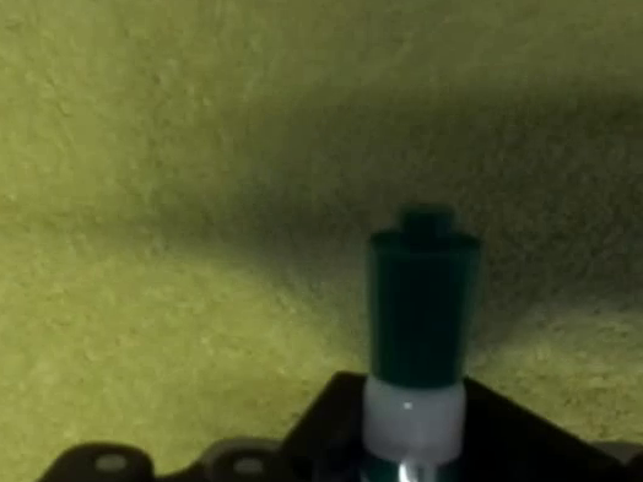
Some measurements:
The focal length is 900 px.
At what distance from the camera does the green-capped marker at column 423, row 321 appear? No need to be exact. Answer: 6 inches
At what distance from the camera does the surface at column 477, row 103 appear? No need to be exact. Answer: 7 inches
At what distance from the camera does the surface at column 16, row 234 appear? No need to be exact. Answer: 8 inches
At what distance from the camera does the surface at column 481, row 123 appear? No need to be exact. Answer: 7 inches
